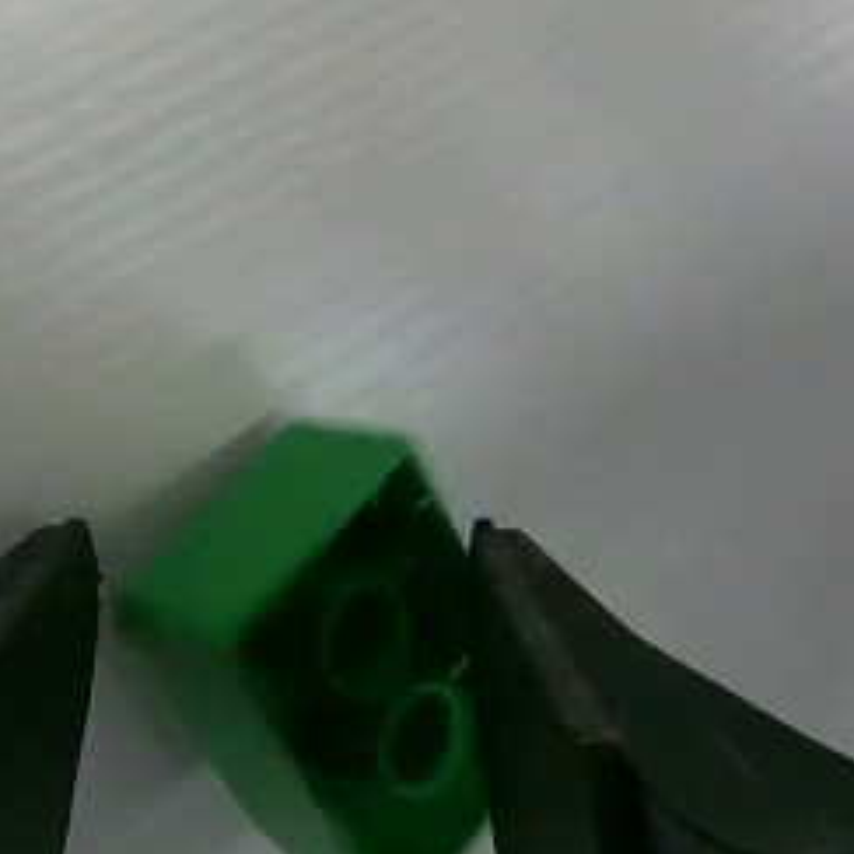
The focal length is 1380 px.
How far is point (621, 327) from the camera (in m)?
0.180
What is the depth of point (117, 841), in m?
0.163
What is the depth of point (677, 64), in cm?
17.3
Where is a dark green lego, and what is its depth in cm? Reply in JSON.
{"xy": [295, 617], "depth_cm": 14.1}
